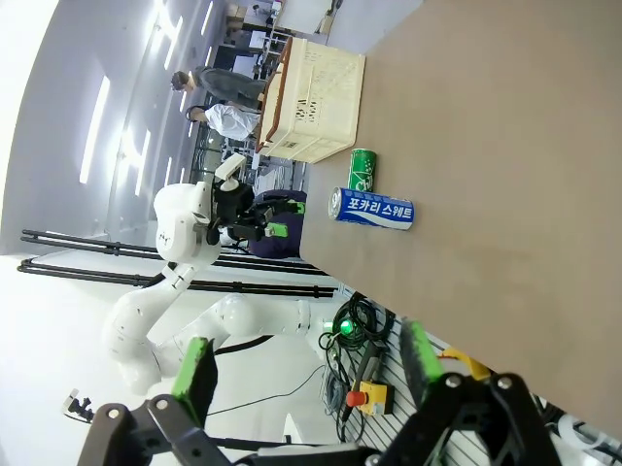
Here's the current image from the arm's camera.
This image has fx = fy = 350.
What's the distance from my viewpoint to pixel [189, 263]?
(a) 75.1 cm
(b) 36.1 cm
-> a
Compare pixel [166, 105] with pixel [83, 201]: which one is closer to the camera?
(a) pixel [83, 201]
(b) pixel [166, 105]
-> a
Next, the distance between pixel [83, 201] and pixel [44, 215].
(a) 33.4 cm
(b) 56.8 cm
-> b
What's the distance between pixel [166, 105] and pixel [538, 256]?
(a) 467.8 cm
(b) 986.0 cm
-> a
